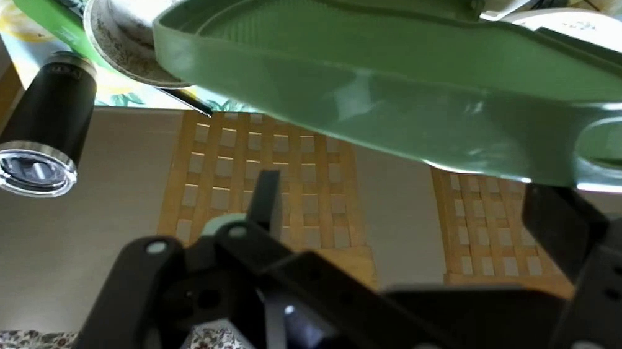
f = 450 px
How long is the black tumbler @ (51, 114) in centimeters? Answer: 18.8 cm
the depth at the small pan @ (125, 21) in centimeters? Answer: 58.0 cm
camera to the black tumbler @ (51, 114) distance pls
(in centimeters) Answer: 55.1 cm
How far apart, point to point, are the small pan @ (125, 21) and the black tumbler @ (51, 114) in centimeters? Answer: 14.6 cm
